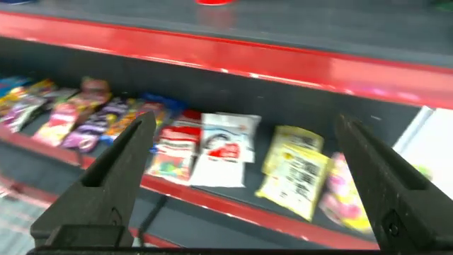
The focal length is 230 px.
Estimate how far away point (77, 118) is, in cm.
78.1
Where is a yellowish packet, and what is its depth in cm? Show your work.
Pixel: (291, 186)
Opposite edges: (275, 168), (320, 189)
Span in pixels = sqrt((320 - 275)^2 + (189 - 168)^2) = 50 px
Real span ≈ 12.0 cm
Distance from the camera = focal length * real span / span in pixels = 230 * 12.0 / 50 = 55.2 cm
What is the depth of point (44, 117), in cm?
83.2
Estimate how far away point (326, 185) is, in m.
0.599
